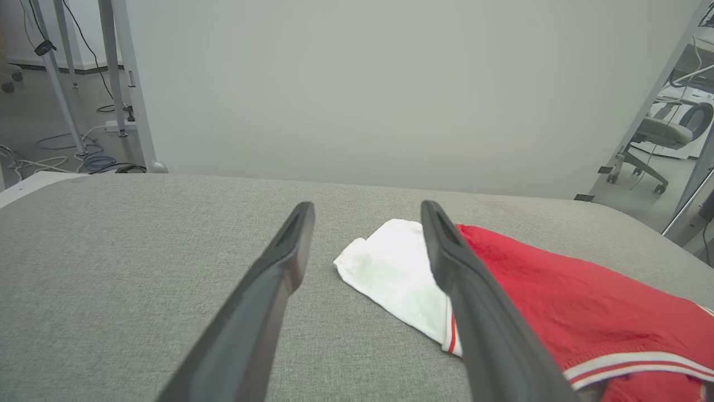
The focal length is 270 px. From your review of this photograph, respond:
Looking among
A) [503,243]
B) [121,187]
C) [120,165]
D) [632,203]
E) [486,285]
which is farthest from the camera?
[632,203]

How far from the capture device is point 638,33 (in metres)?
0.55

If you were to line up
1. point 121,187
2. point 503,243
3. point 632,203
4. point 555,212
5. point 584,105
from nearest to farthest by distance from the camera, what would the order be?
point 503,243, point 121,187, point 555,212, point 584,105, point 632,203

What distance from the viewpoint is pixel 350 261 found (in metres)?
0.28

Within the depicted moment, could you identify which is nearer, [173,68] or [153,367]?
[153,367]

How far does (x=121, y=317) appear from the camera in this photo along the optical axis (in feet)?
0.67

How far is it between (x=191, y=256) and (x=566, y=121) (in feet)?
2.69

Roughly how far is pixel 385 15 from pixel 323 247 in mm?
472

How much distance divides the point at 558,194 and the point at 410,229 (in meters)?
0.67

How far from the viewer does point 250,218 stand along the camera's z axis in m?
0.33

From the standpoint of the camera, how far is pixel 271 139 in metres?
0.65

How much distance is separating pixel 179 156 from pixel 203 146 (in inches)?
2.81

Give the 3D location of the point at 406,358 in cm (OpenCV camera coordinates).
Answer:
(4.0, 13.2, 21.2)

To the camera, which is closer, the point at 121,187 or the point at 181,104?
the point at 121,187

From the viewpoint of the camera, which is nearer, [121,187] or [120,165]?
[121,187]

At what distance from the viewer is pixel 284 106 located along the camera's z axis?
1.999ft

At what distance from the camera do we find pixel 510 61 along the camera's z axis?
22.76 inches

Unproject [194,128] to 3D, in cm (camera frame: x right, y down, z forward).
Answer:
(-37.3, -14.6, 62.8)

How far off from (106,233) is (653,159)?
3.51 metres

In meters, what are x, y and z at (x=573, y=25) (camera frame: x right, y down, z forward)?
(0.456, -0.346, 0.545)

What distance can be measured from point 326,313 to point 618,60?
0.82 meters

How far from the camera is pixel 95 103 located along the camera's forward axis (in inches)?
66.56

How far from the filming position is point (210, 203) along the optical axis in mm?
352
